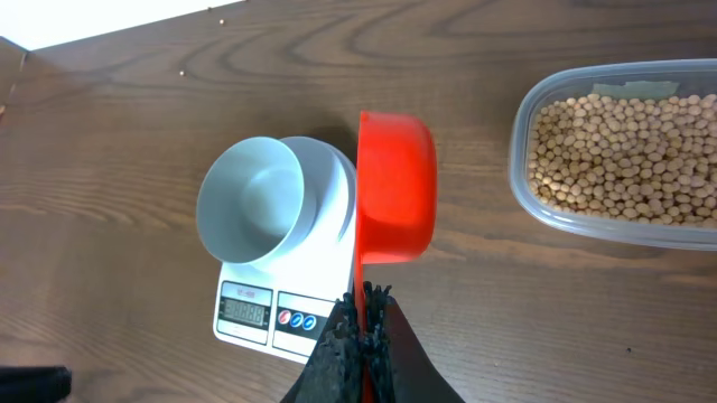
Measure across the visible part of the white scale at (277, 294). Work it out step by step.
Physical span ≈ 21.5 cm
Edges: (253, 348), (343, 154)
Span in pixels = √((343 − 253)² + (348 − 154)²) = 214 px
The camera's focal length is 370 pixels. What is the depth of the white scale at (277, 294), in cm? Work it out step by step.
Distance = focal length × physical span ÷ span in pixels = 370 × 21.5 ÷ 214 = 37.2 cm
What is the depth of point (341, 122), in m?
0.412
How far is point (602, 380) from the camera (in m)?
0.261
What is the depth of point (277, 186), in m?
0.372
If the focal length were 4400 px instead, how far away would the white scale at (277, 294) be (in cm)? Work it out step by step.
Distance = focal length × physical span ÷ span in pixels = 4400 × 21.5 ÷ 214 = 442.1 cm
